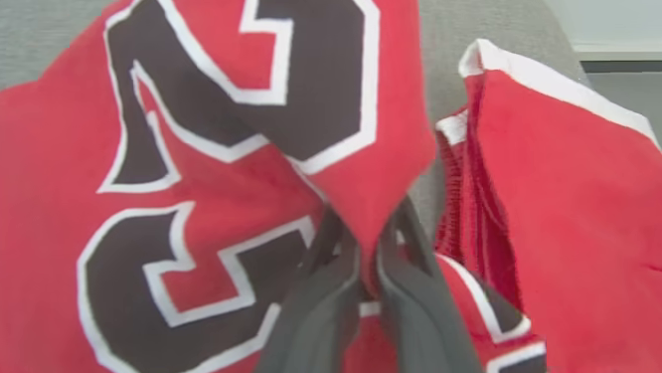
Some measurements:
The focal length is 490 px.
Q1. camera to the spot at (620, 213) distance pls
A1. 7.9 inches

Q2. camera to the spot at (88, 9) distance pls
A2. 10.1 inches

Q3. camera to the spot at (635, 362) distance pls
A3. 7.0 inches

